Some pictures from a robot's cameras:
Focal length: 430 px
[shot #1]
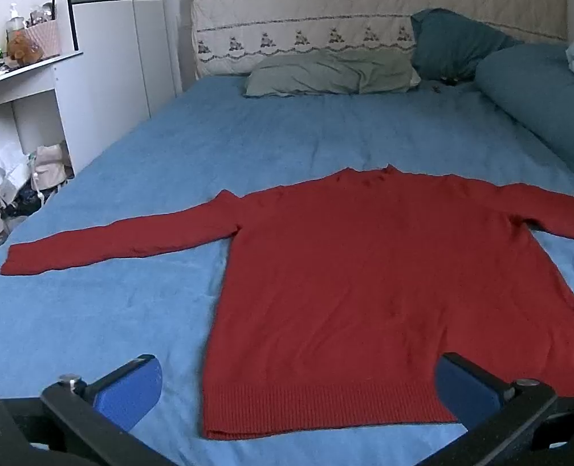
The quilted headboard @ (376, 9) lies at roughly 1.65 meters from the camera.
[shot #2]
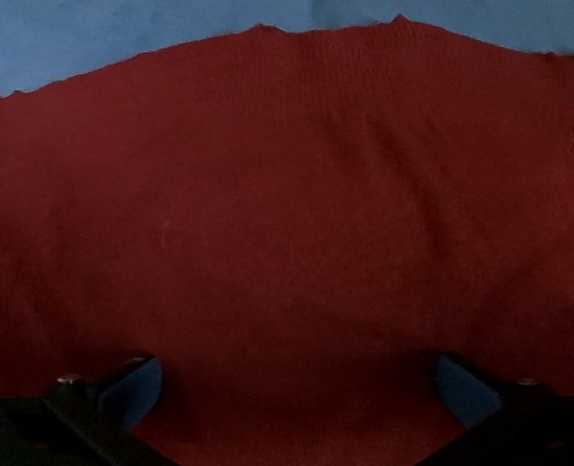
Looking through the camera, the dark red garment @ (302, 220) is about 0.15 meters away.
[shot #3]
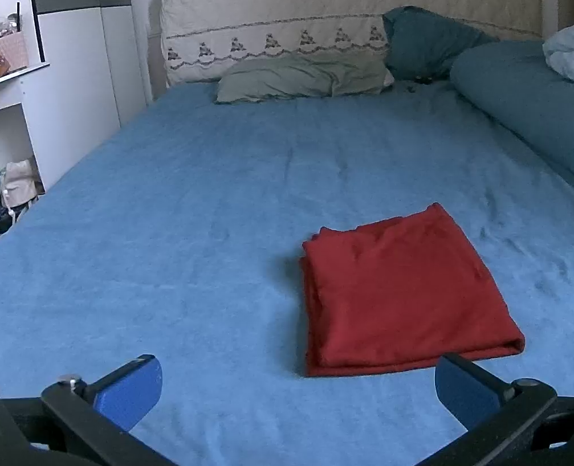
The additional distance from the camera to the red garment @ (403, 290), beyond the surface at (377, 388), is 0.11 meters.
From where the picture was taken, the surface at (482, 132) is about 1.00 meters away.
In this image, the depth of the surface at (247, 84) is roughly 1.46 meters.
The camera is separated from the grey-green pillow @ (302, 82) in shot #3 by 1.45 meters.
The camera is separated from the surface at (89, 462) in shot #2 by 0.06 meters.
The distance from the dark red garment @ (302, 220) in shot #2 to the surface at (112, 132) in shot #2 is 0.09 meters.
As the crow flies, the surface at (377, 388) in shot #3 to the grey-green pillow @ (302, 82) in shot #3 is 1.28 meters.
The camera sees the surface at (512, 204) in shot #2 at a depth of 0.15 meters.
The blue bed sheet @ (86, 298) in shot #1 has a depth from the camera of 0.52 meters.
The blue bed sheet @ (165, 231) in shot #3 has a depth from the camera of 0.67 meters.
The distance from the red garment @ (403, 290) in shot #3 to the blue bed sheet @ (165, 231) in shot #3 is 0.39 meters.
